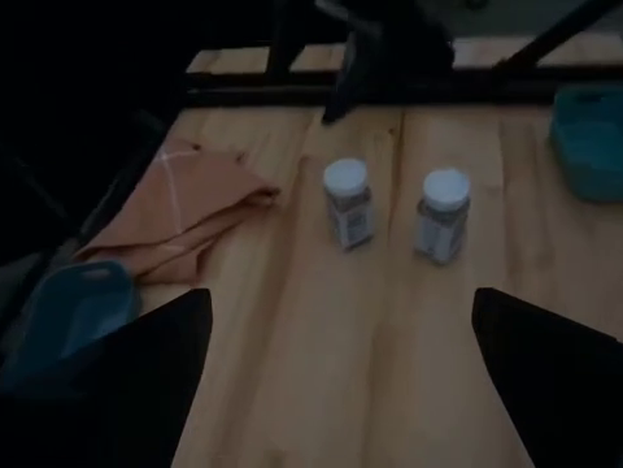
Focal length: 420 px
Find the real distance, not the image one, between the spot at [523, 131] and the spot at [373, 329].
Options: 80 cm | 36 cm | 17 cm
36 cm
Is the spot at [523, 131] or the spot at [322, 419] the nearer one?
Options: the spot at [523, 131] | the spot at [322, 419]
the spot at [322, 419]
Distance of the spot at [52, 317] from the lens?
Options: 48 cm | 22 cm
48 cm
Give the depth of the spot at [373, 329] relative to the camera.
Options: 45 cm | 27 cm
45 cm
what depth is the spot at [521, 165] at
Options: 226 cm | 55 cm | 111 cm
55 cm
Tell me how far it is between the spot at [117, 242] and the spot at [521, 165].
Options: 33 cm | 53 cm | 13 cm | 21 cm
53 cm
